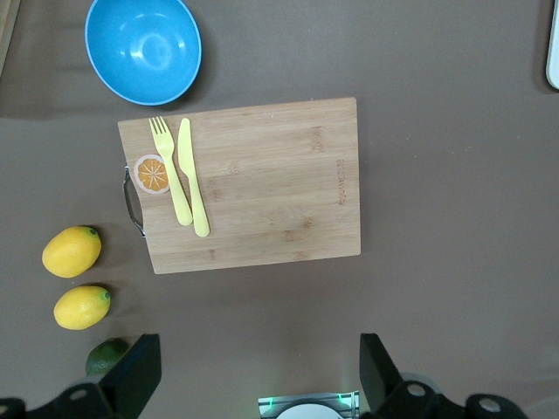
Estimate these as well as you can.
depth diff point (460,397) - point (72,401) (m) = 0.545
camera-to-point (168,407) distance (m) = 0.639
closest between point (376,287) and point (131,50) = point (131,50)
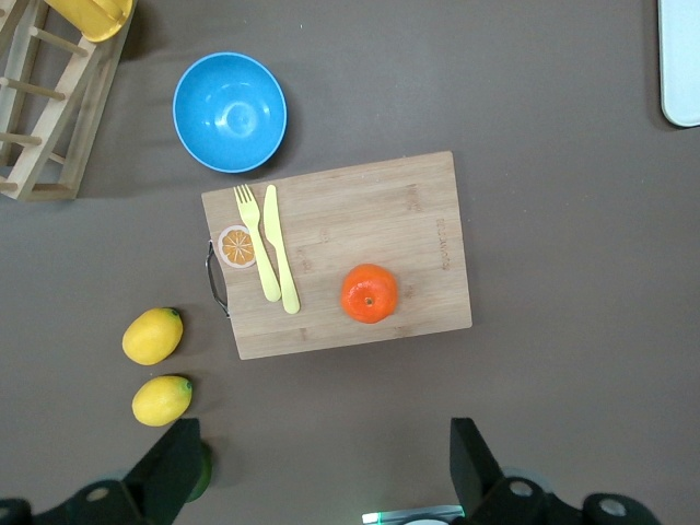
depth diff point (33,438) - point (429,188) (m) = 0.109
camera-to-point (434,176) distance (m) = 0.534
closest between point (458,439) and point (444,47) = point (458,439)
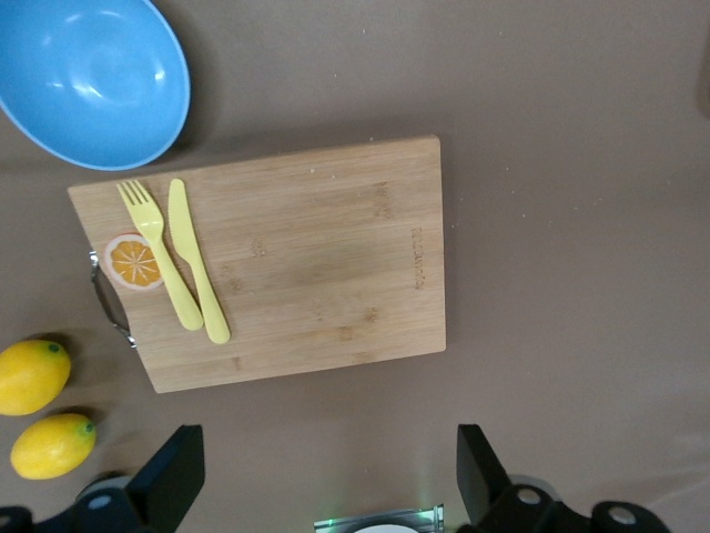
camera-to-point (307,395) distance (m) = 0.510
closest between point (54,50) and point (500,514) = point (500,514)
